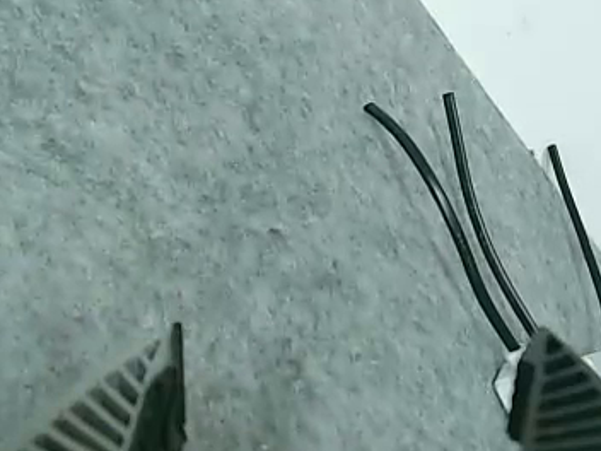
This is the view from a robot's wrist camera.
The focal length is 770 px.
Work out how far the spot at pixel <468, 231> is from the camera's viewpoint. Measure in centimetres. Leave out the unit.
37.0
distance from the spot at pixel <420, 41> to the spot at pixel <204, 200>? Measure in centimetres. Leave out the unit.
21.5
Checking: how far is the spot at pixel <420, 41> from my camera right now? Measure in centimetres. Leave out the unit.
41.8
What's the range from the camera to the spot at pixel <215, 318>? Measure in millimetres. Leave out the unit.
232
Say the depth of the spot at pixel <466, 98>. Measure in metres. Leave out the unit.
0.433
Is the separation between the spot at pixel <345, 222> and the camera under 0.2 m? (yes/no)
no
